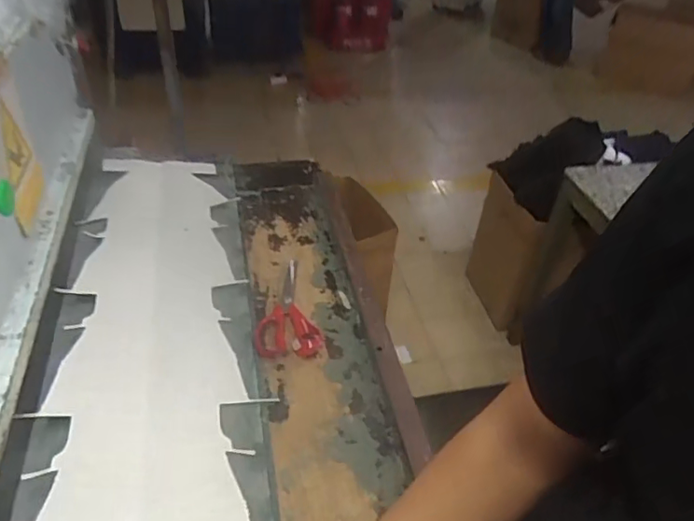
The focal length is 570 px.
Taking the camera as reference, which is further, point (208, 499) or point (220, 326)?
point (220, 326)

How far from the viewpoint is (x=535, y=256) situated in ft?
6.418

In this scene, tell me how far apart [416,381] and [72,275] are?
58.80 inches

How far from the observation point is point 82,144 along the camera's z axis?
101.2cm

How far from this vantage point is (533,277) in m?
1.977

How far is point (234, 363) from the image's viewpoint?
0.728 m

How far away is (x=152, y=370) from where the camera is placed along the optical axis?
0.713 m

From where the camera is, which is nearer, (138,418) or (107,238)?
(138,418)

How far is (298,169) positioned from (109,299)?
50.4 centimetres

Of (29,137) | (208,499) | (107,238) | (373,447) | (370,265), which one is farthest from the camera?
(370,265)

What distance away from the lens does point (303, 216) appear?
3.346 ft

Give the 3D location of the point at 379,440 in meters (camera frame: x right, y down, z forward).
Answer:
(0.038, 0.209, 0.662)

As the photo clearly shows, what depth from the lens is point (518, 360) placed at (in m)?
2.236

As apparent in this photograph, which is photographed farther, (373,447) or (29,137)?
(29,137)

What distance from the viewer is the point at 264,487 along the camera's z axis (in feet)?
1.988

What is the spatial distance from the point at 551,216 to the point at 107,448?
5.393ft

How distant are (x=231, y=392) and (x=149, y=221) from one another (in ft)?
1.240

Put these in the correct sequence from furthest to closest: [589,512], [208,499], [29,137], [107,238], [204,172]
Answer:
[204,172], [107,238], [29,137], [208,499], [589,512]

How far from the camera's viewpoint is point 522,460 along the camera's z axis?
452mm

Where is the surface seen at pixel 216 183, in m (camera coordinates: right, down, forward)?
(-0.246, -0.145, 1.073)

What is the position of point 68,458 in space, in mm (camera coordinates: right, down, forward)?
(-292, 208, 596)

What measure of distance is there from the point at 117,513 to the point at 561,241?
171.2 centimetres

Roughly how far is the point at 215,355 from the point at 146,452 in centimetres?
14.9
